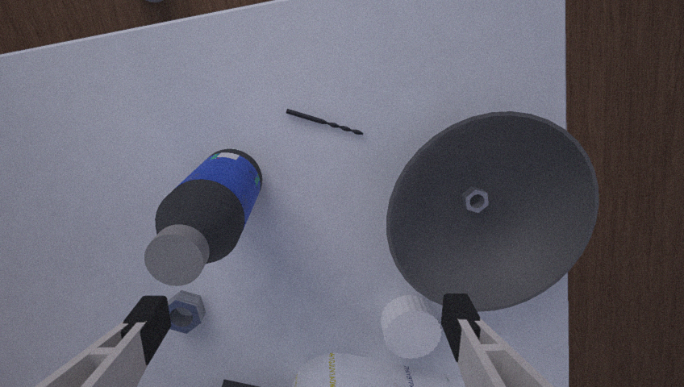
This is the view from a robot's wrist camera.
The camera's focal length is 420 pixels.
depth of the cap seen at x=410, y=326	0.39 metres
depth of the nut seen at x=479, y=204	0.37 metres
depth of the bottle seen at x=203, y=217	0.24 metres
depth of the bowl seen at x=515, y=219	0.38 metres
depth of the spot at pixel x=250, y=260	0.38 metres
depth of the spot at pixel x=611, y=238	1.37 metres
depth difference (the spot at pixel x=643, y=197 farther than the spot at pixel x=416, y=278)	0.98 metres
